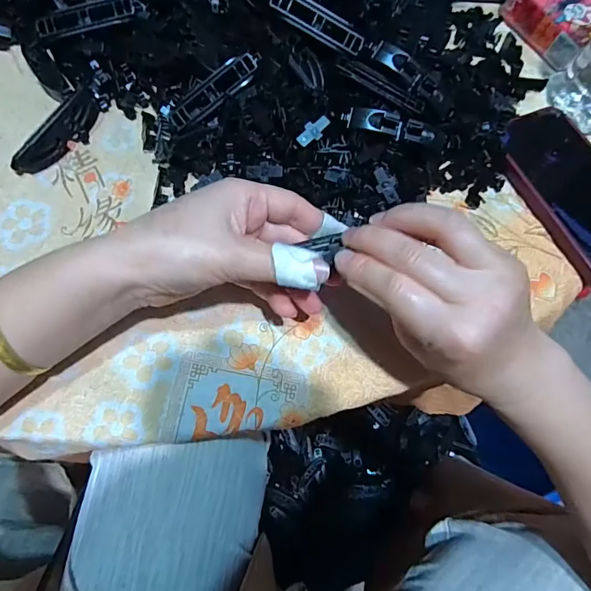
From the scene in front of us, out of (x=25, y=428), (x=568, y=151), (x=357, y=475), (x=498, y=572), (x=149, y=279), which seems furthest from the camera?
(x=357, y=475)

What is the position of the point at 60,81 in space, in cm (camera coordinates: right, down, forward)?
(-18.7, -17.1, 32.6)

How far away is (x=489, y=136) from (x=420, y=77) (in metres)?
0.073

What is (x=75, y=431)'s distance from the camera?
10.16 inches

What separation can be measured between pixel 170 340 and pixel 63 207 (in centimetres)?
13.3

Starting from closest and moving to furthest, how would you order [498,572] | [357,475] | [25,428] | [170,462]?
[25,428] → [170,462] → [498,572] → [357,475]

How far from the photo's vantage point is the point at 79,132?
0.321m

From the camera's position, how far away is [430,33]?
0.376 meters

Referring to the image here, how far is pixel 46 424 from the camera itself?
258 millimetres

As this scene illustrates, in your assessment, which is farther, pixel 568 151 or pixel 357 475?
pixel 357 475

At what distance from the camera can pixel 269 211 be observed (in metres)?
0.239

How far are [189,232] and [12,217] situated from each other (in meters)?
0.181

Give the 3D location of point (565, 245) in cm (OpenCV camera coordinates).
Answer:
(20.1, -3.8, 32.5)

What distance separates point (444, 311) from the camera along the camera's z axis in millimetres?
195

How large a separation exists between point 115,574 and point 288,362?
19.2cm

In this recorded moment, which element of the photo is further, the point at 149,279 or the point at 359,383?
the point at 359,383

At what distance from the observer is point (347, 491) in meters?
0.860

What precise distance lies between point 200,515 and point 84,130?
29.9cm

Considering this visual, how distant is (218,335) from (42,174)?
186mm

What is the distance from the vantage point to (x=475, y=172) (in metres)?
0.345

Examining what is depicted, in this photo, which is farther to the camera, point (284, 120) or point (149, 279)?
point (284, 120)

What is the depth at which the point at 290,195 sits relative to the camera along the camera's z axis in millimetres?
243

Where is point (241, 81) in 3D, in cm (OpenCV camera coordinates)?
(-4.0, -15.6, 30.3)
